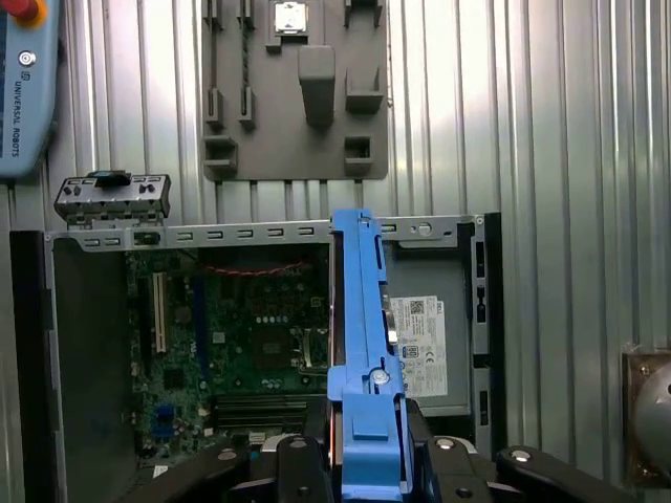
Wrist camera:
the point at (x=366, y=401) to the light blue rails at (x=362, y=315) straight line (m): 0.040
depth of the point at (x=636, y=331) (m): 0.478
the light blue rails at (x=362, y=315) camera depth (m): 0.157
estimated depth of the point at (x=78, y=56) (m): 0.466
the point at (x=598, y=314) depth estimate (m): 0.478
